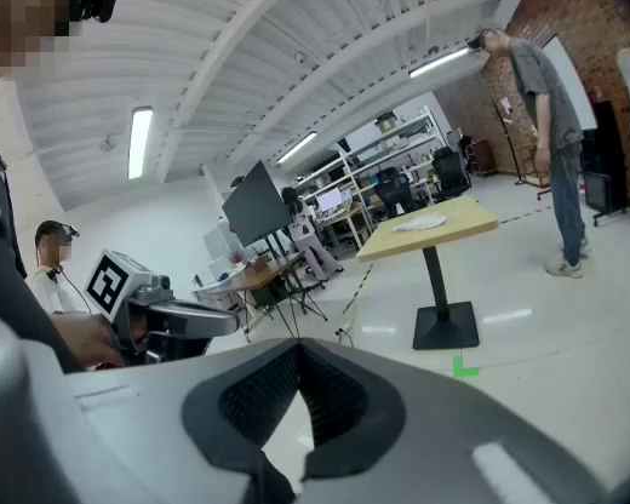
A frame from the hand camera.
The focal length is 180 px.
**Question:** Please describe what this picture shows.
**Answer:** The picture shows a wide-angle view from a gripper in a bright workshop or laboratory space, with a pedestal table, a large dark screen, shelving, office chairs and several people.

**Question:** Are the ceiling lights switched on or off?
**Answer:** The ceiling lights are switched on.

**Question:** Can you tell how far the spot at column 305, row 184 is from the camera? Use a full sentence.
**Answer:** Judging by eye, the spot at column 305, row 184 is 15.5 ft from the camera.

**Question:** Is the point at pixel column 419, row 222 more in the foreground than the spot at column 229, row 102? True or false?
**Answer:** true

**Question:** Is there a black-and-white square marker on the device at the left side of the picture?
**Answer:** Yes, there is.

